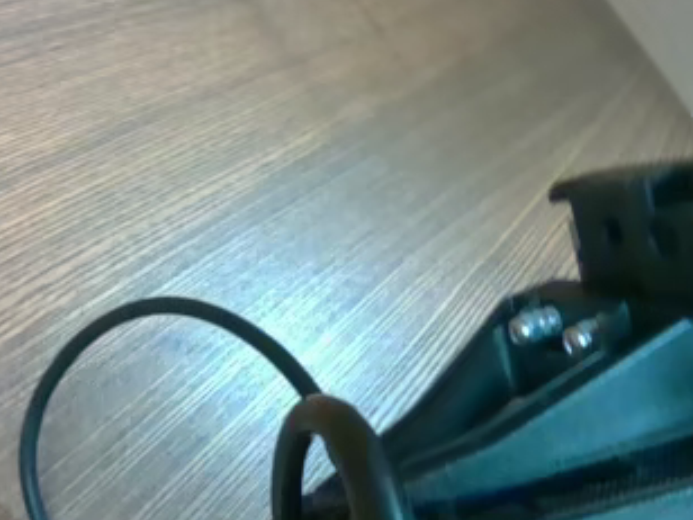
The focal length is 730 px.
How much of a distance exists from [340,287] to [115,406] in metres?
0.140

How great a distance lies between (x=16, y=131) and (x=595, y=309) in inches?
10.44

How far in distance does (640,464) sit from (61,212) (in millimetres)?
259

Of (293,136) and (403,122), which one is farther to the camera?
(403,122)

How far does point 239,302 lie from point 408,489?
22.8 cm

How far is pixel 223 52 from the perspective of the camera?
42.4cm

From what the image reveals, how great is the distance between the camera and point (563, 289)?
170mm

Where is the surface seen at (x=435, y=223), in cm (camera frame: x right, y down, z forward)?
(5.7, -2.3, 46.7)

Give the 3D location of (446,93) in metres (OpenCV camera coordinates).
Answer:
(0.076, -0.124, 0.550)

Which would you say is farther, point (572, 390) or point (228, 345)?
point (228, 345)

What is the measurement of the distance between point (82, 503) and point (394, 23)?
16.17 inches

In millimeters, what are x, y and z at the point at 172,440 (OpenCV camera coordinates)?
(-69, 72, 294)

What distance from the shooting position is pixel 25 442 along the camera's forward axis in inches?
10.27

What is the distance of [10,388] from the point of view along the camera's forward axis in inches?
10.60

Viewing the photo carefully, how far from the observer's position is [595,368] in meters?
0.131

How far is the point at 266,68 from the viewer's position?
440mm

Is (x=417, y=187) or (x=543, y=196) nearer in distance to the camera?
(x=417, y=187)

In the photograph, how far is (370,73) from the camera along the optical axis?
50.1cm

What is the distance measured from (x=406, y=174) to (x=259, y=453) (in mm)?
223

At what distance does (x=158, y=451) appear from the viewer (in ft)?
0.949

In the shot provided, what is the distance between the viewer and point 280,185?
40.0 centimetres

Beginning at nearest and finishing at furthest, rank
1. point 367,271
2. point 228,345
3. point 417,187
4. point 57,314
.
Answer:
point 57,314, point 228,345, point 367,271, point 417,187

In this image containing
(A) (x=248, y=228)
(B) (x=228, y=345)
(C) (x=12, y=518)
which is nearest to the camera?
(C) (x=12, y=518)
